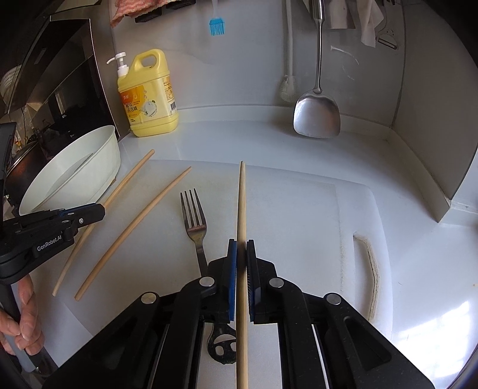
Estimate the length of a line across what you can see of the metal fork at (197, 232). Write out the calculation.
Physical span ≈ 2.0 cm
Endpoints: (187, 235), (206, 230)
Span in the image = √((206 − 187)² + (235 − 230)²) = 20 px
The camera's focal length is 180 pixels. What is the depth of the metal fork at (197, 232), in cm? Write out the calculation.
Distance from the camera = focal length × physical span ÷ span in the image = 180 × 2.0 ÷ 20 = 18.0 cm
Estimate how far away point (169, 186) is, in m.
0.24
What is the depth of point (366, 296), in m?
0.12
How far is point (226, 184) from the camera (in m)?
0.23
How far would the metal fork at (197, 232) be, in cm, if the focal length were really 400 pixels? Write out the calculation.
Distance from the camera = focal length × physical span ÷ span in the image = 400 × 2.0 ÷ 20 = 40.0 cm
